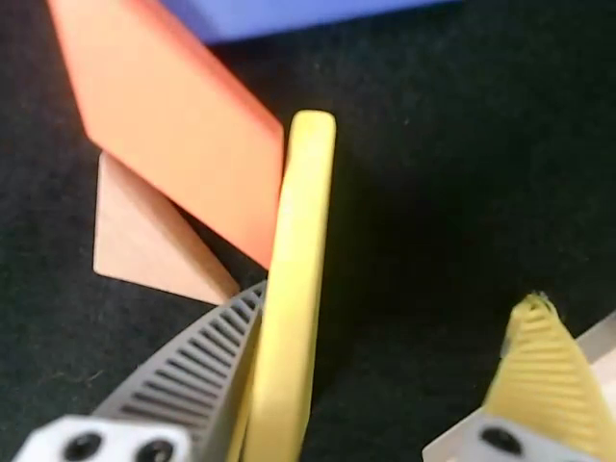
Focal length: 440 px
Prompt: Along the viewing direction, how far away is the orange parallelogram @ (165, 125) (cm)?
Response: The orange parallelogram @ (165, 125) sits about 7.9 centimeters away.

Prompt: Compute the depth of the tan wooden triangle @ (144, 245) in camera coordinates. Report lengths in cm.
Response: Roughly 10.2 centimeters from the viewpoint.

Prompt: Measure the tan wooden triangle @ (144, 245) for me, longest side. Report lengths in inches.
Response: Estimated 1.5 inches.

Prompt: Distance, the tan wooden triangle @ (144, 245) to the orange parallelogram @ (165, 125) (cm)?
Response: Approximately 3.5 centimeters.

